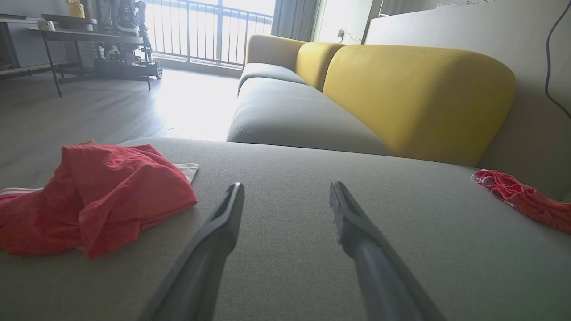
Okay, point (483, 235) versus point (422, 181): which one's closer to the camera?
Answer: Point (483, 235), I think.
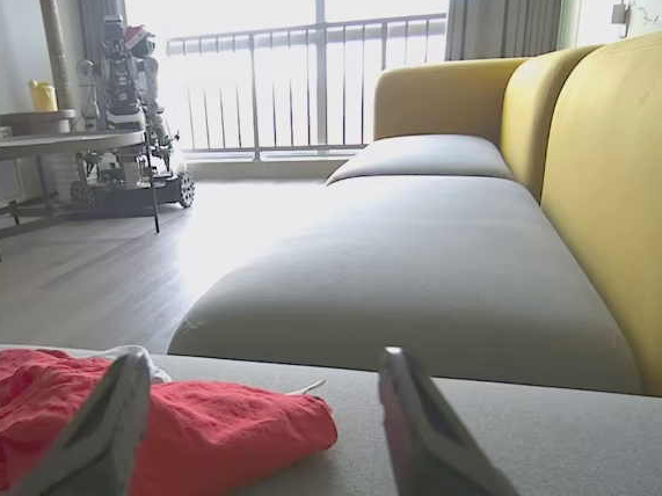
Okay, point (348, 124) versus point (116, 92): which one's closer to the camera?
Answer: Point (116, 92), I think.
